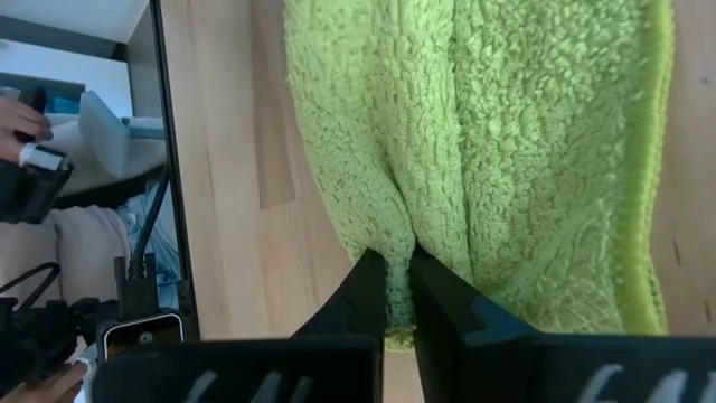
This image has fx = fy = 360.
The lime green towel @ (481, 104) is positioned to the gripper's right.
